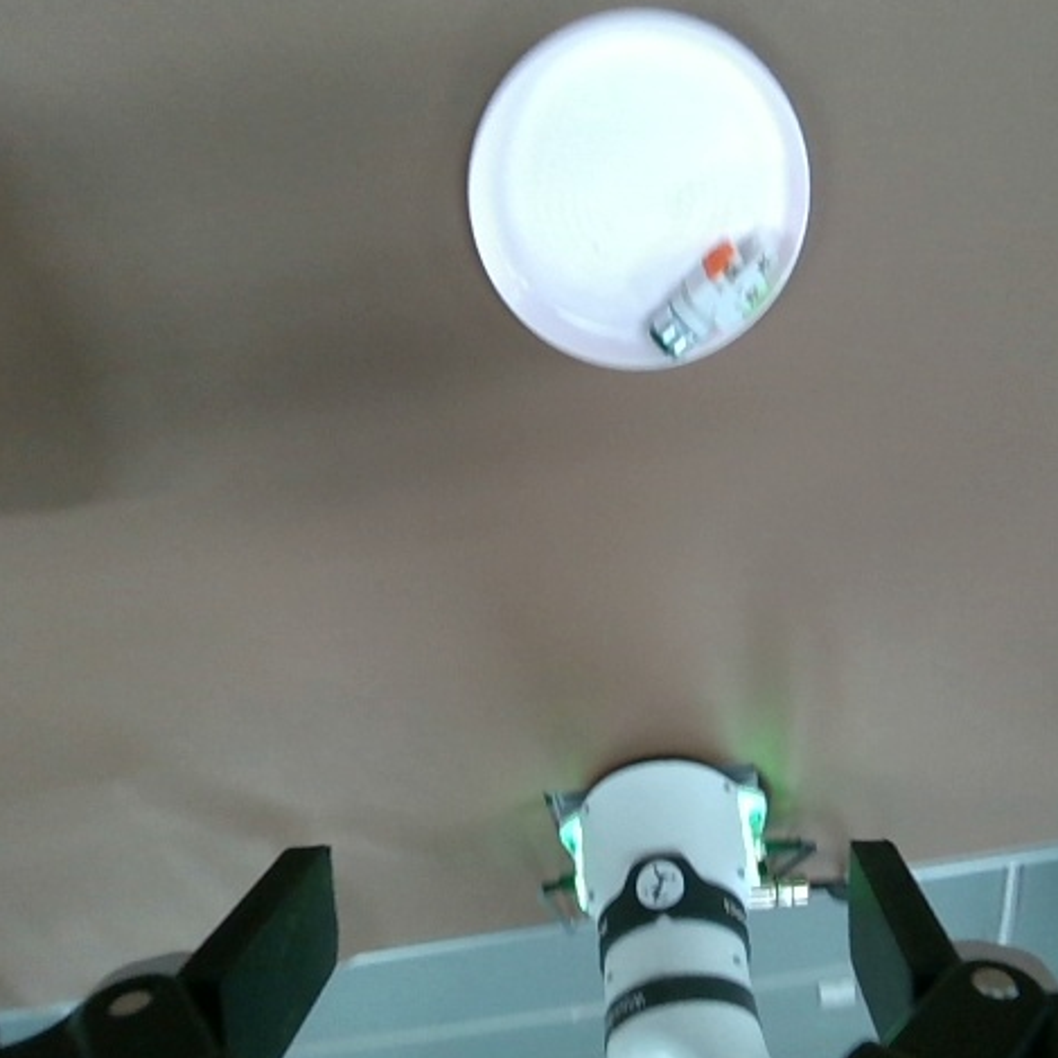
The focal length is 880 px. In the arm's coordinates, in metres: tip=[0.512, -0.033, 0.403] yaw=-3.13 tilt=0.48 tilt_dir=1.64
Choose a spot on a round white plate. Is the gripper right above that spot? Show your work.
Round white plate: pixel (637, 143)
Spot straight below the gripper: (599, 244)
Offset right in the picture ≈ 0.022 m
Offset up in the picture ≈ 0.054 m
Picture right, in the arm's axes = (cos(yaw), sin(yaw)) = (cos(-3.13), sin(-3.13)) = (-1.000, -0.012)
Picture up, in the arm's axes = (-sin(yaw), cos(yaw)) = (0.012, -1.000)
Move = offset right * picture right + offset up * picture up = 0.022 * (-1.000, -0.012) + 0.054 * (0.012, -1.000) = (-0.021, -0.054) m
Target = tip + move = (0.512, -0.033) + (-0.021, -0.054) = (0.491, -0.087) m
Distance to move = sqrt((-0.021)^2 + (-0.054)^2) = 0.058 m
Lined up (within 0.02 m)? 0.058 >= 0.02, so no
